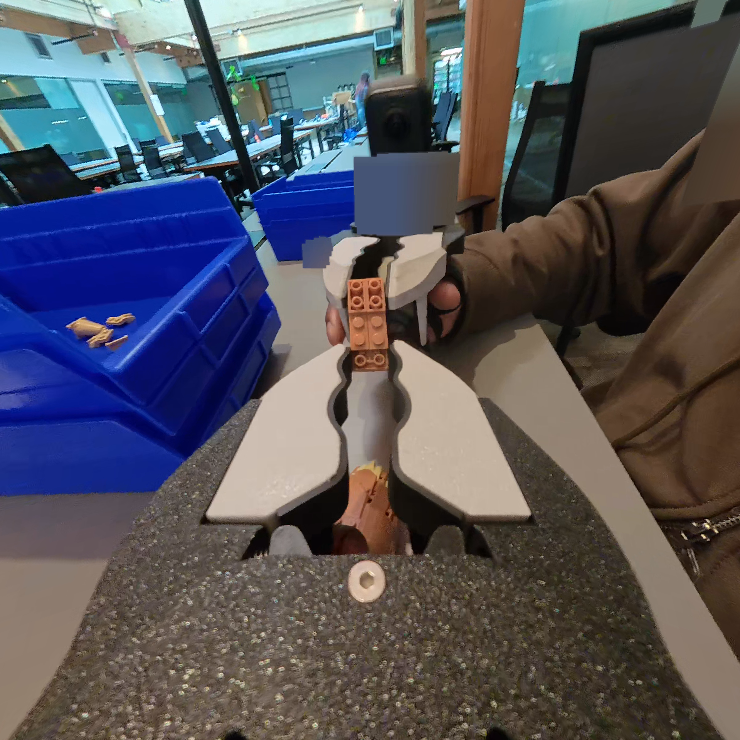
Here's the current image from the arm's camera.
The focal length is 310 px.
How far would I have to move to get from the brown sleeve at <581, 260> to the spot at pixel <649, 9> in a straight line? 333.1 cm
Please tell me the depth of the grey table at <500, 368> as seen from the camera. Roughly 30.4 cm from the viewpoint.
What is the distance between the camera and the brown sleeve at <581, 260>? 32.6 cm or so.
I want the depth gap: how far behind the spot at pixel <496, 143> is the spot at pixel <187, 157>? by 289.4 cm
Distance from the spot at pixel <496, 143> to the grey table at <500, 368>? ~148.7 cm
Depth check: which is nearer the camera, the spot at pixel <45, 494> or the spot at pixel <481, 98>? The spot at pixel <45, 494> is in front.
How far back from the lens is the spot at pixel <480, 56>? Estimated at 117.1 cm.
